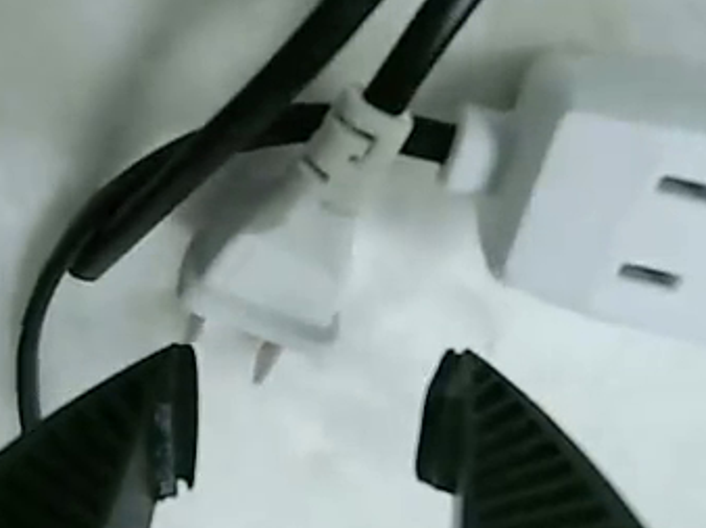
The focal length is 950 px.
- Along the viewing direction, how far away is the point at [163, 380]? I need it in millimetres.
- Along the camera's viewing axis, the point at [163, 380] is 121 mm out.
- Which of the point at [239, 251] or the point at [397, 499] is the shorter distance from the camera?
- Of the point at [239, 251] and the point at [397, 499], the camera is closer to the point at [239, 251].
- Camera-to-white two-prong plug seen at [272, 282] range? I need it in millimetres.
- Looking through the camera, the white two-prong plug seen at [272, 282] is about 138 mm away.
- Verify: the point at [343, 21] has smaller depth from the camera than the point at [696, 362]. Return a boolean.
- True
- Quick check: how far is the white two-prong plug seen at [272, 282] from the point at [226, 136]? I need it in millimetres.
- Measured in 3D, the distance from the white two-prong plug seen at [272, 282] to the point at [226, 136] is 29 mm.
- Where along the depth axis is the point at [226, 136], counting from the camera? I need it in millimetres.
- The range from the camera to the point at [226, 136] is 115 mm.
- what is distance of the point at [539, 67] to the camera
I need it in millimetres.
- Measured from the camera, the point at [539, 67] is 123 mm away.
